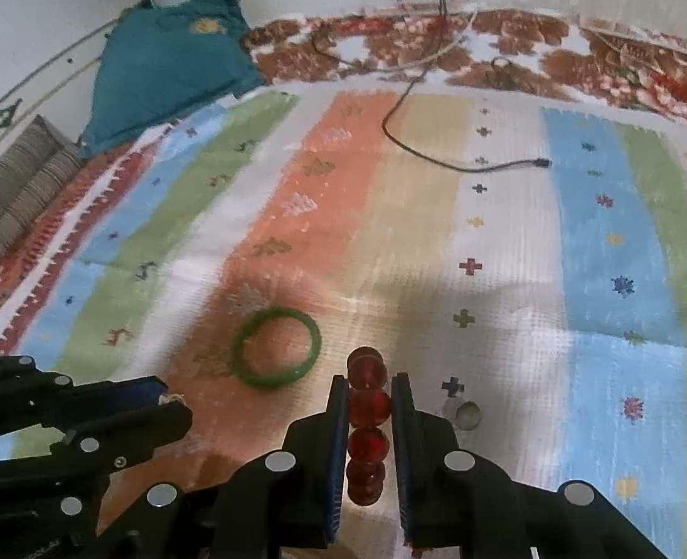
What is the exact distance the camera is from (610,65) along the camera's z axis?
51.9 cm

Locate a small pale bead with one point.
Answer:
(465,413)

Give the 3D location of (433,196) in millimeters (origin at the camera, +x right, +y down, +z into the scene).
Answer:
(93, -87, 389)

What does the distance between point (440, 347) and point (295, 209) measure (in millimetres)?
223

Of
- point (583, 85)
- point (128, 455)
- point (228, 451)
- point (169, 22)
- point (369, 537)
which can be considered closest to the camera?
point (128, 455)

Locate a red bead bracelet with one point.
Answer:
(367, 426)

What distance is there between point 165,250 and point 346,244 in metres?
0.21

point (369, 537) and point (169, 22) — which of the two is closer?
point (369, 537)

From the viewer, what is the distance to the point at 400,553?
7.66 inches

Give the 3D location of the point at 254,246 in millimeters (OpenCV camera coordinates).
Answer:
(-91, -34, 388)

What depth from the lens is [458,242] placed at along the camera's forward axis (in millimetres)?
343

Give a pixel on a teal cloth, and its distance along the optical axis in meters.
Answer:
[163, 67], 0.678 meters

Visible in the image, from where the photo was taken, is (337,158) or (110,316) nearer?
(110,316)

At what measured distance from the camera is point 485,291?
30.2 cm

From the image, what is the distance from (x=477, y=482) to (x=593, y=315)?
0.863 ft

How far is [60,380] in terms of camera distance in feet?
0.41

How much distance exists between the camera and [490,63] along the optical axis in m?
0.58

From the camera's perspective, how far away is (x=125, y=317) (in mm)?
364

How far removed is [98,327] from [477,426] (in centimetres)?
38.7

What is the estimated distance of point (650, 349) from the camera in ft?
0.76
